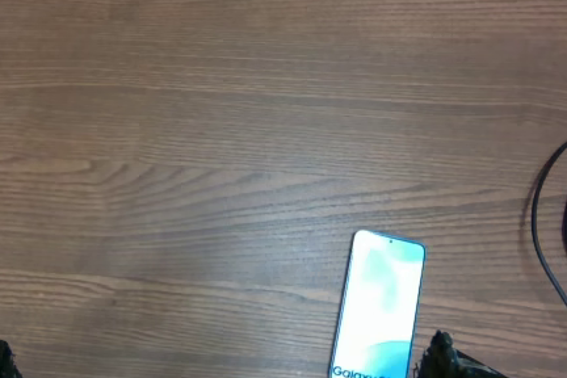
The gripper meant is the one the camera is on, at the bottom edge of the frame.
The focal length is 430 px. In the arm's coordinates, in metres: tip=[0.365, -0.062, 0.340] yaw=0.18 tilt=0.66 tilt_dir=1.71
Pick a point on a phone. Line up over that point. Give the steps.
Phone: at (376, 323)
Going straight down, the gripper lands at: (210, 317)
Error right in the image: about 0.167 m
Error up in the image: about -0.004 m
Image right, in the arm's axes = (cos(yaw), sin(yaw)) = (cos(0.18), sin(0.18)) = (0.984, 0.179)
Image up, in the arm's axes = (-sin(yaw), cos(yaw)) = (-0.179, 0.984)
Move = error right * image right + error up * image up = 0.167 * (0.984, 0.179) + (-0.004) * (-0.179, 0.984) = (0.165, 0.026) m
Target = tip + move = (0.365, -0.062) + (0.165, 0.026) = (0.530, -0.036) m
Distance to move = sqrt(0.165^2 + 0.026^2) = 0.167 m
Lined up before moving (within 0.02 m)? 0.167 >= 0.02, so no
